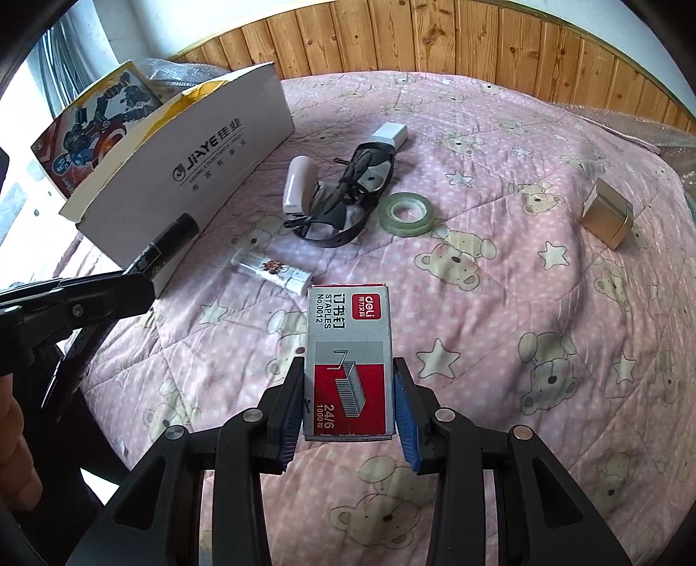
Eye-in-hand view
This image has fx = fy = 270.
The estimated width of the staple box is 36 millimeters.
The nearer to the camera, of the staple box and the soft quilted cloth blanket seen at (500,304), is the staple box.
